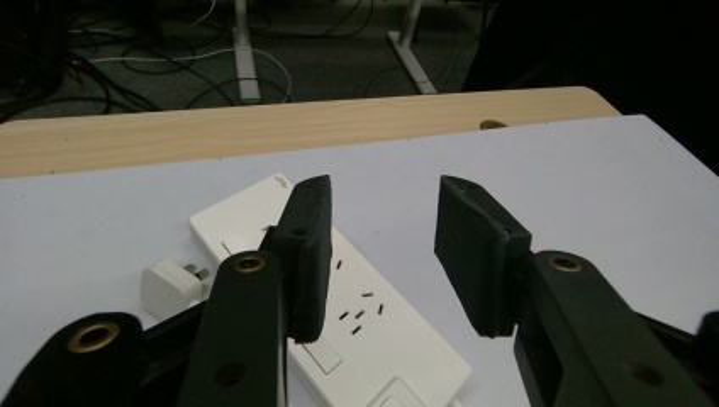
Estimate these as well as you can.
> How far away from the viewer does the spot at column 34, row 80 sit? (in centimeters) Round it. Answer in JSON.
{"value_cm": 117}
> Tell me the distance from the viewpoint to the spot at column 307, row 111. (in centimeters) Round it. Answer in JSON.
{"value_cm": 44}
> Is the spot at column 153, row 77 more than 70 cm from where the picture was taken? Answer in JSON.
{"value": true}
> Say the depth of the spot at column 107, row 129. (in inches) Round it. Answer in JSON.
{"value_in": 15}
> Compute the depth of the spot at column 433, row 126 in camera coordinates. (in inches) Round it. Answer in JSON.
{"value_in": 18}
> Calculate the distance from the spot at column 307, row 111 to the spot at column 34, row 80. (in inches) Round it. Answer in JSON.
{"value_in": 49}
